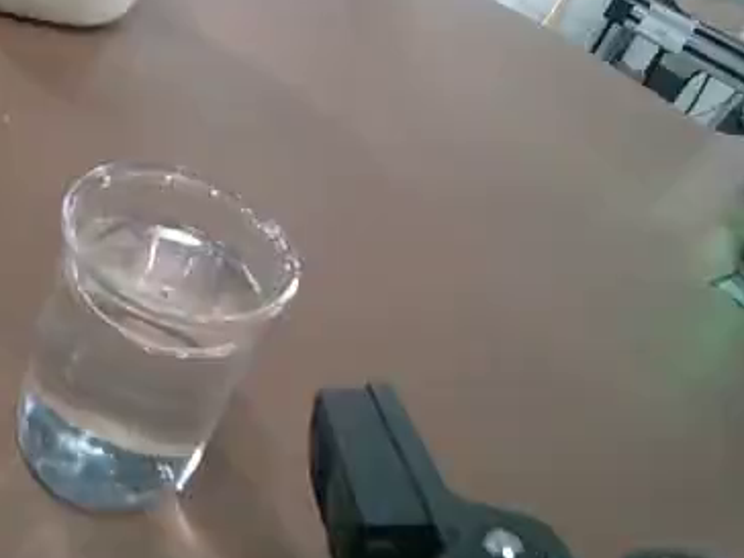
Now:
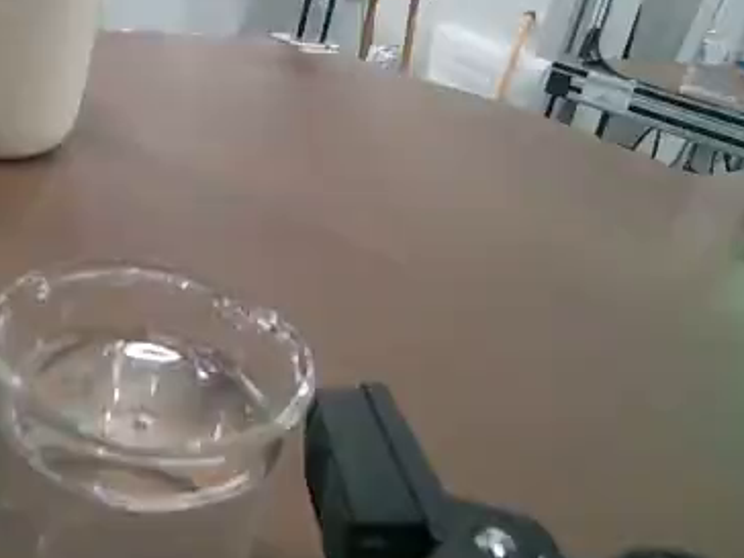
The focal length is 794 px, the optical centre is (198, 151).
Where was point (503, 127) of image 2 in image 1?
[543, 57]
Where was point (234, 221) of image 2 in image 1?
[265, 117]
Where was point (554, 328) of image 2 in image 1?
[529, 259]
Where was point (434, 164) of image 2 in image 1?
[464, 86]
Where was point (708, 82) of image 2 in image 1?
out of view
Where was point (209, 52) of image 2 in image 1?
out of view
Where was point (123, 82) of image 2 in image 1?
out of view
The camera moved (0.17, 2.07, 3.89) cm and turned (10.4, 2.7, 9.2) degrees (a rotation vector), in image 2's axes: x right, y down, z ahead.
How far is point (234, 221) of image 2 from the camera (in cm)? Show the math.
Same point in image 1: (265, 117)
Lens distortion: small
Corrected for the turn = (265, 117) rotated by (-10.4, -2.7, -9.2) degrees = (233, 254)
Shift in y = 254 − 221 = 33 px
Pixels from centre = 254 − 151 = 103 px
Depth = (focal length × move down − pixels from centre × move ahead) / shift = (794 × 2.07 − 103 × 3.89) / 33 = (1643.58 − 400.67) / 33 = 1242.91 / 33 = 37.7 cm
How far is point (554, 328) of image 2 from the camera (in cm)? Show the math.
Same point in image 1: (529, 259)
Lens distortion: small
Corrected for the turn = (529, 259) rotated by (-10.4, -2.7, -9.2) degrees = (522, 354)
Shift in x = 522 − 554 = -32 px
Pixels from centre = 522 − 198 = 324 px
Depth = (focal length × move right − pixels from centre × move ahead) / shift = (794 × 0.17 − 324 × 3.89) / (-32) = (134.98 − 1260.36) / (-32) = -1125.38 / (-32) = 35.2 cm
